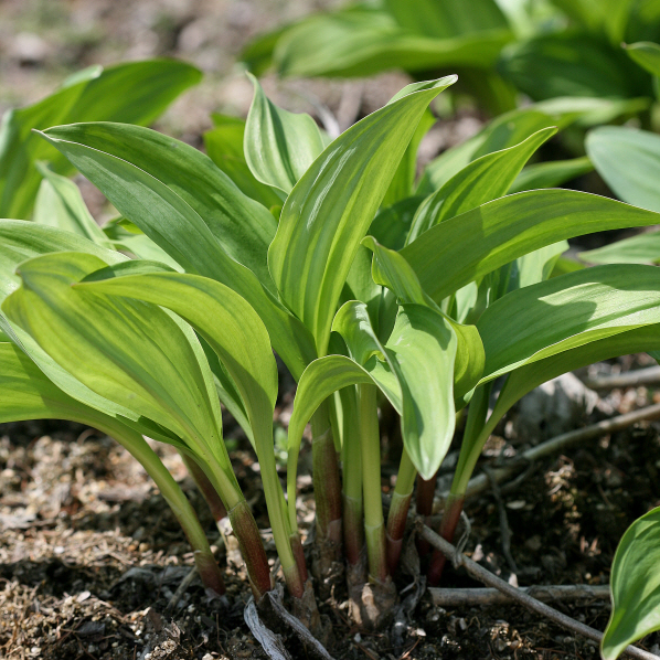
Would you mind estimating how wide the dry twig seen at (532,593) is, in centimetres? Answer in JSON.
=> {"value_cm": 0.6}
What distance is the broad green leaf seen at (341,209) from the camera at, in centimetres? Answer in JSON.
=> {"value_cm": 47.4}
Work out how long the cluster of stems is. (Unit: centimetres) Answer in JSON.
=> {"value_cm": 12.2}
